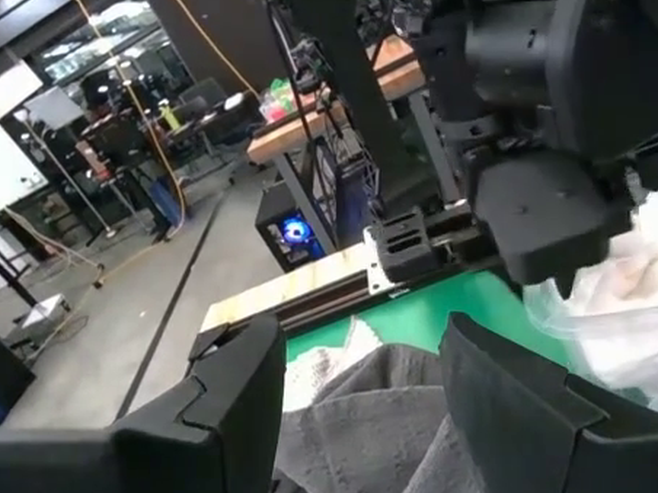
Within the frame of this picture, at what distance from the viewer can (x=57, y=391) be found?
9.529 feet

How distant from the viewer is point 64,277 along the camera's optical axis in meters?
4.859

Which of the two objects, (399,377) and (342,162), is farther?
(342,162)

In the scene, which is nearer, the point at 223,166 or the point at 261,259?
the point at 261,259

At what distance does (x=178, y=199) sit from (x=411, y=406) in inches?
181.67

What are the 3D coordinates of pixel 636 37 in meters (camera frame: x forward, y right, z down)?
(0.161, 0.104, -0.071)

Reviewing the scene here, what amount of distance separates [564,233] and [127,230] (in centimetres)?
546.2

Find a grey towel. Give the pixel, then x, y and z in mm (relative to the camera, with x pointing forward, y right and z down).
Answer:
(358, 428), at (327, 21, 127)

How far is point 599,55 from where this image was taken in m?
0.160

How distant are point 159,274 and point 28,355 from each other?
1182mm

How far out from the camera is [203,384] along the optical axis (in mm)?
69

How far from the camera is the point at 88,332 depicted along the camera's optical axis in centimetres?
351.9

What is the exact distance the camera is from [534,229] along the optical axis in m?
0.220

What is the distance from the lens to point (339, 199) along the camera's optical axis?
270.5 centimetres

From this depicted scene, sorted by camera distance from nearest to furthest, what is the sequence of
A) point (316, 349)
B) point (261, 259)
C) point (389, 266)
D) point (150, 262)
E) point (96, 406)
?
point (389, 266), point (316, 349), point (96, 406), point (261, 259), point (150, 262)

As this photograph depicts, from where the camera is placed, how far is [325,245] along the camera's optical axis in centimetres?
222.7

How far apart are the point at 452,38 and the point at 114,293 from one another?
4260 millimetres

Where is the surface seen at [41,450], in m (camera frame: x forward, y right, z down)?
(0.034, -0.022, 0.015)
